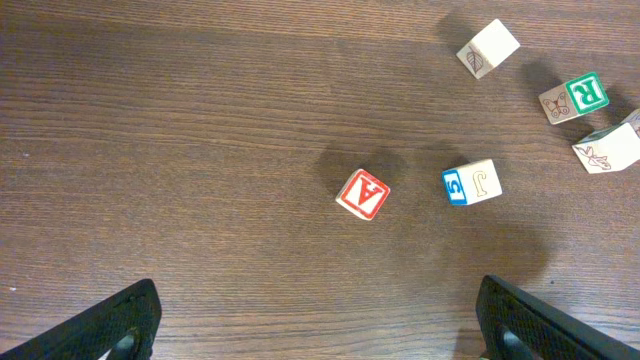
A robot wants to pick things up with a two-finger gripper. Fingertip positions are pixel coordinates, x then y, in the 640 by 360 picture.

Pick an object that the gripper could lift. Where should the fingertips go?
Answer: [[537, 89], [587, 117]]

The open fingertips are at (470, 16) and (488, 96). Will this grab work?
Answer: Yes

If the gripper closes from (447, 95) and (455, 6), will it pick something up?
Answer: No

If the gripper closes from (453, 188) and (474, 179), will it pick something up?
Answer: No

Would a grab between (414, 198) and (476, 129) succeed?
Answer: No

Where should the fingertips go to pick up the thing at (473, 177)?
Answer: [[455, 156], [471, 210]]

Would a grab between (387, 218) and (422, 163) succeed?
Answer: No

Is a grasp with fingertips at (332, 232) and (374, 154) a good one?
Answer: Yes

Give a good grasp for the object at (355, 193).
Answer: [[332, 177], [384, 214]]

